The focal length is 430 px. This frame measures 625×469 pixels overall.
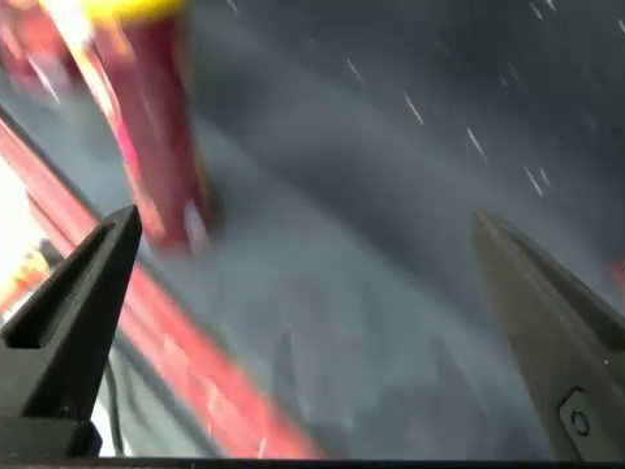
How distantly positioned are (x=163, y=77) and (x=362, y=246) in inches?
8.47

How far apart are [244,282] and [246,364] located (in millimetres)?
67

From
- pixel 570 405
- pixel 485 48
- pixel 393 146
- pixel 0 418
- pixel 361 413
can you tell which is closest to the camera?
pixel 0 418

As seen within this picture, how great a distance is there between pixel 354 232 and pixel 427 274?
0.234 ft

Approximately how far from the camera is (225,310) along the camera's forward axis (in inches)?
12.85

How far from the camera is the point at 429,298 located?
1.174ft

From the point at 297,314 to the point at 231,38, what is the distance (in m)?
0.393

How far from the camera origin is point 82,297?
0.272 ft

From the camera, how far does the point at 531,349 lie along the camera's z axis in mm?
99

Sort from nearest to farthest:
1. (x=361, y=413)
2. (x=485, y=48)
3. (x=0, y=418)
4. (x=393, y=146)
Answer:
(x=0, y=418) → (x=361, y=413) → (x=485, y=48) → (x=393, y=146)

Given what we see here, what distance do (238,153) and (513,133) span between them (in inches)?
10.17

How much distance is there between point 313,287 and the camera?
1.146 feet

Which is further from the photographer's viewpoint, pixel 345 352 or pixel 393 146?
pixel 393 146

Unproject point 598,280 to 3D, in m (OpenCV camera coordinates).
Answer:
(0.249, 0.041, 0.393)

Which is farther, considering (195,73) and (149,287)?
(195,73)

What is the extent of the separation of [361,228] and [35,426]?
1.127ft

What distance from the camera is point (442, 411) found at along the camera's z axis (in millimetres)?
307

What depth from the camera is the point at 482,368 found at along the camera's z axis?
0.330m

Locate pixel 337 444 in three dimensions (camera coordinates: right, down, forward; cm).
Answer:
(1.6, 14.0, 28.5)

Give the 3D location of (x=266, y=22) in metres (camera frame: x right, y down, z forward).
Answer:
(-0.056, -0.251, 0.498)

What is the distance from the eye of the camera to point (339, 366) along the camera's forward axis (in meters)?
0.315

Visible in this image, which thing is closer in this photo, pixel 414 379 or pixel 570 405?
pixel 570 405

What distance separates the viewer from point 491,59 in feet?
1.233
